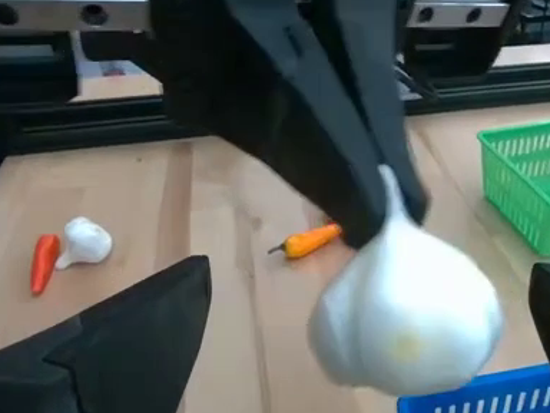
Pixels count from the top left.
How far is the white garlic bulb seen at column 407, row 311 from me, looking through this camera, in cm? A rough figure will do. 8 cm
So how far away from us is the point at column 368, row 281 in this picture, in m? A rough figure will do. 0.08 m
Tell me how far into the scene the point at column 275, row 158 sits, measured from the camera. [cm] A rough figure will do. 12 cm
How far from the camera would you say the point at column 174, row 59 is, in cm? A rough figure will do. 13 cm
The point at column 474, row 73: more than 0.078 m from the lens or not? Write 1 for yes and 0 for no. 1
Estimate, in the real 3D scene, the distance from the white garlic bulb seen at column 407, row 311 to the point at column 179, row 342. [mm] 44 mm
